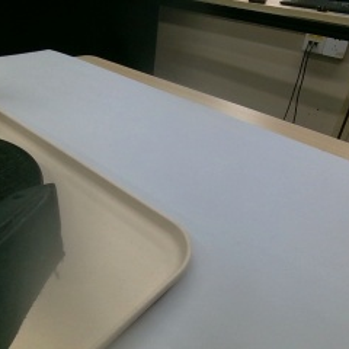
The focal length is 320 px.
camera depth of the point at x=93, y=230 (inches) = 9.4
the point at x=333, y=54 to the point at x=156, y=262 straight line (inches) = 55.7
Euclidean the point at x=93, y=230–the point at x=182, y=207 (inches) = 3.0
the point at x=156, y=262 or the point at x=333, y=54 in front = point at x=156, y=262
